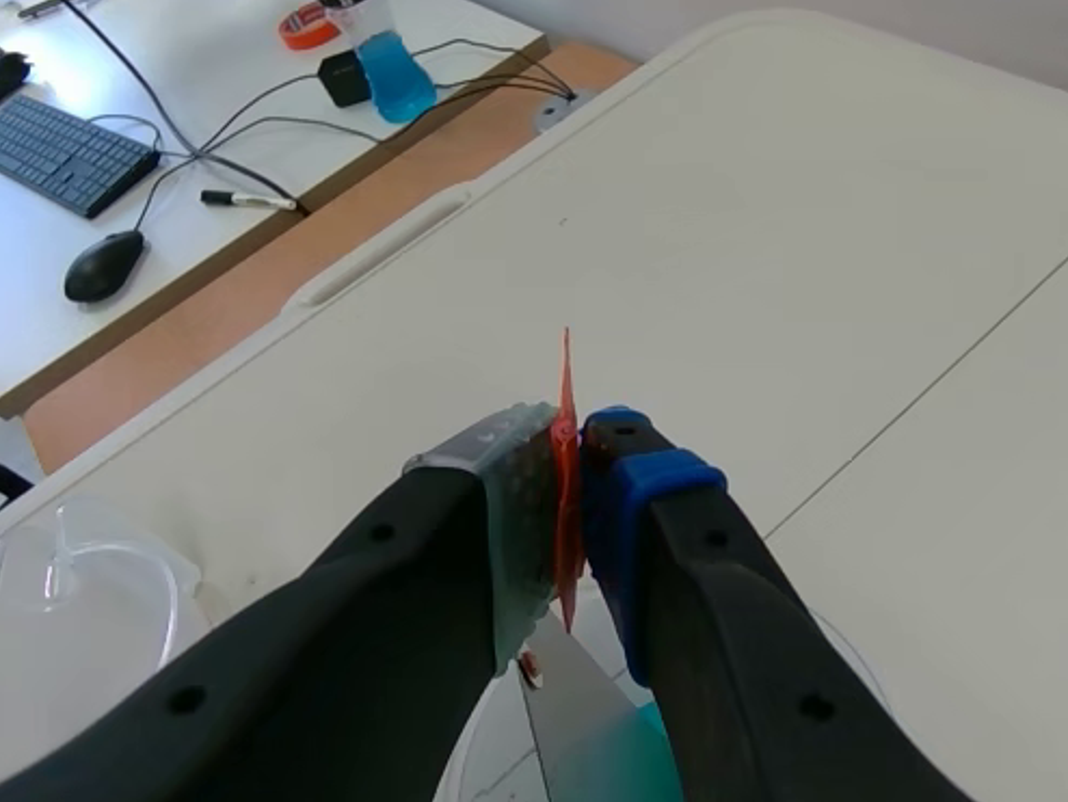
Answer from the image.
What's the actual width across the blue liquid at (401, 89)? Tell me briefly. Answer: roughly 56 mm
